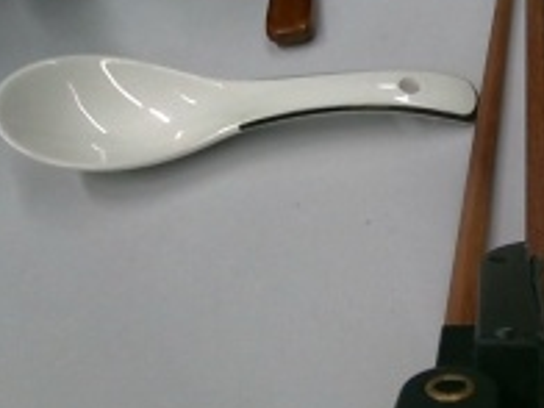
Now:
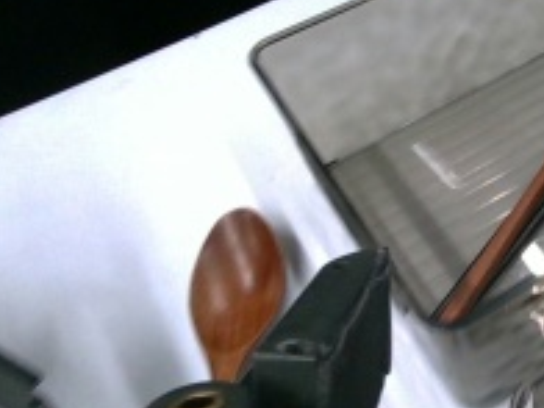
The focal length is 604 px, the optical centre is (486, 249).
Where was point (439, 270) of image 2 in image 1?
out of view
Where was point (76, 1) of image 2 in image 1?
out of view
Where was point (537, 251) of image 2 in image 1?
out of view
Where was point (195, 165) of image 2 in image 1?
out of view
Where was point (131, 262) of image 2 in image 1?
out of view
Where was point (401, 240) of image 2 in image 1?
out of view
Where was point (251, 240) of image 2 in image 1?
out of view
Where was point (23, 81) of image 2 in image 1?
out of view
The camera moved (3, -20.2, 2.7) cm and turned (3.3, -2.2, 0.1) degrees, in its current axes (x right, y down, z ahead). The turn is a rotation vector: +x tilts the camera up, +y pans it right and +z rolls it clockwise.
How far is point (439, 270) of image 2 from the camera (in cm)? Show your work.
In image 1: out of view, so can't triangulate
Depth ~ 26.4 cm
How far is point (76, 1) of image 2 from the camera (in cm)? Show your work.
In image 1: out of view, so can't triangulate
Depth ~ 39.0 cm
